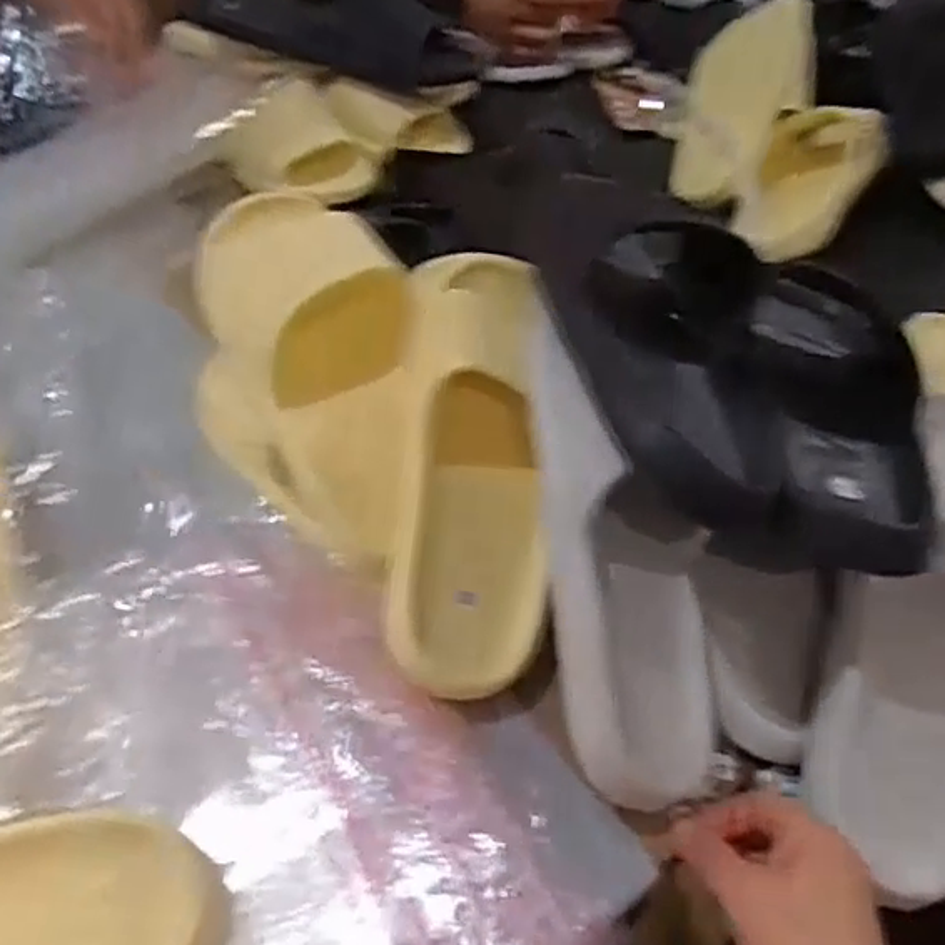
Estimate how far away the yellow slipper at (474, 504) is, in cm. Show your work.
Edges: (466, 254), (463, 701)
Physical size across the view ≈ 22.4 cm
Apparent size = √((466 - 463)² + (701 - 254)²) = 447 px
Focal length ≈ 990 px
Depth = focal length · physical size / apparent size = 990 · 22.4 / 447 = 49.6 cm
